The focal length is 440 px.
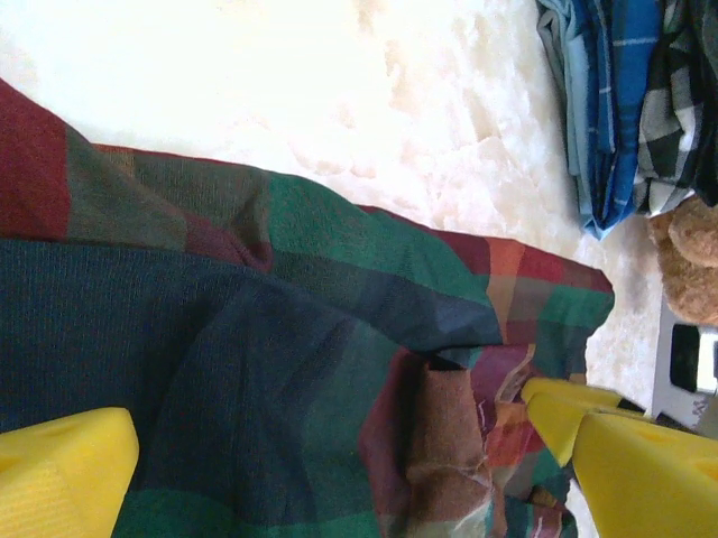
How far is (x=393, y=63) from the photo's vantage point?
255 millimetres

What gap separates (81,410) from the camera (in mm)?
135

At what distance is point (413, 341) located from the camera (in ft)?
0.786

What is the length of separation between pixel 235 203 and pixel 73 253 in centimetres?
6.5

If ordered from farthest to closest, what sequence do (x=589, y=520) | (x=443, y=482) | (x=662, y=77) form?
(x=589, y=520), (x=662, y=77), (x=443, y=482)

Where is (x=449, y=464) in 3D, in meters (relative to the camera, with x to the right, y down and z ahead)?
(0.048, 0.094, 0.216)

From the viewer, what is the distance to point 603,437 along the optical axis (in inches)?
3.32

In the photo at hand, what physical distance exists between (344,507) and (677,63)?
14.81 inches

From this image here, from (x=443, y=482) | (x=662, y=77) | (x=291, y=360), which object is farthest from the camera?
(x=662, y=77)

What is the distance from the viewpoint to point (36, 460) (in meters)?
0.069

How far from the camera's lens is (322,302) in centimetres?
17.9

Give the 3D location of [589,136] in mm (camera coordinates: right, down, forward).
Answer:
(203, -116, 373)

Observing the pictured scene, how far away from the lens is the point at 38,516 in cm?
6.7

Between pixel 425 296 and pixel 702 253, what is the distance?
39.5 cm

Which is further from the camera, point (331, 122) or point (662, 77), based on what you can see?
point (662, 77)

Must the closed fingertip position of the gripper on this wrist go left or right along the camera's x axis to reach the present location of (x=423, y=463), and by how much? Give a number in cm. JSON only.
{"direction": "right", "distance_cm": 3.5}

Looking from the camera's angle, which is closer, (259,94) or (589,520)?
(259,94)

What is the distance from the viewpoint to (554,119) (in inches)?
15.32

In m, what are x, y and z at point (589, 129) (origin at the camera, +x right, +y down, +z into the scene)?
(0.201, -0.121, 0.370)

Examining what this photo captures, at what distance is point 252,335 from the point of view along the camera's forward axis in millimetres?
159

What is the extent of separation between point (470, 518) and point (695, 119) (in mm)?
331

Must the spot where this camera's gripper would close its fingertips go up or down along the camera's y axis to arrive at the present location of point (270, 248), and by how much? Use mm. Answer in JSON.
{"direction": "up", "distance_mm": 44}

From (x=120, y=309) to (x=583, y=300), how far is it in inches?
14.63

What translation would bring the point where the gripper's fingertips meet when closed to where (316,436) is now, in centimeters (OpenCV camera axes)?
(-1.5, 3.2, 8.5)

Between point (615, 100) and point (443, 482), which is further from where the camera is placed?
point (615, 100)

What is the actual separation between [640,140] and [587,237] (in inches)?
4.97

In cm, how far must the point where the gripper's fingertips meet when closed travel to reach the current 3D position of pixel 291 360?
8.1
